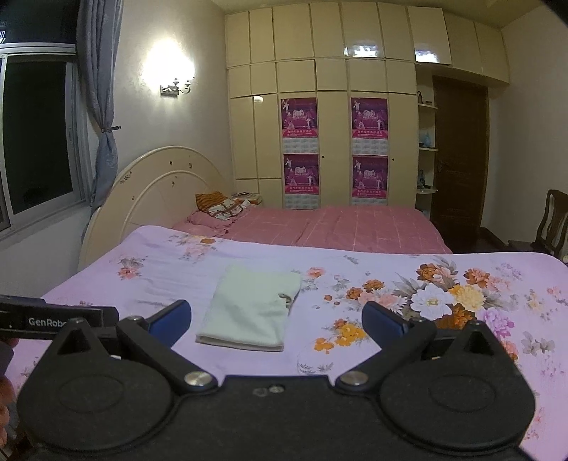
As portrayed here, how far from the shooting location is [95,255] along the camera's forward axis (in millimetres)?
1258

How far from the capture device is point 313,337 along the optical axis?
1.752ft

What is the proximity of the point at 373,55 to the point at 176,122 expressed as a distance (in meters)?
2.145

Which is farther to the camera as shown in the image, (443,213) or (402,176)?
(443,213)

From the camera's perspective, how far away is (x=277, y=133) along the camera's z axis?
2.807 m

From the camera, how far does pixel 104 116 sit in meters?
1.157

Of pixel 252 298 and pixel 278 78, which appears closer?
pixel 252 298

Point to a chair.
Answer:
[554,220]

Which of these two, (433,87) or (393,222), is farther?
(433,87)

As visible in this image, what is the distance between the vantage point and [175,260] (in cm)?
86.5

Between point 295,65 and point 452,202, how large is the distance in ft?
8.652

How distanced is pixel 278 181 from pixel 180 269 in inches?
92.85

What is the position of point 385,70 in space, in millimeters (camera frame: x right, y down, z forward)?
(1149, -1852, 2232)

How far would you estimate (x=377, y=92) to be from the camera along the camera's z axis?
236.5 centimetres

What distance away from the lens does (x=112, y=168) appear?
1287 millimetres

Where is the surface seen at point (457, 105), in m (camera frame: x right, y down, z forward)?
(2.294, -1.757, 2.471)

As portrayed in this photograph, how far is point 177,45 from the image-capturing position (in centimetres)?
170.6

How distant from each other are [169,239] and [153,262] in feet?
0.545
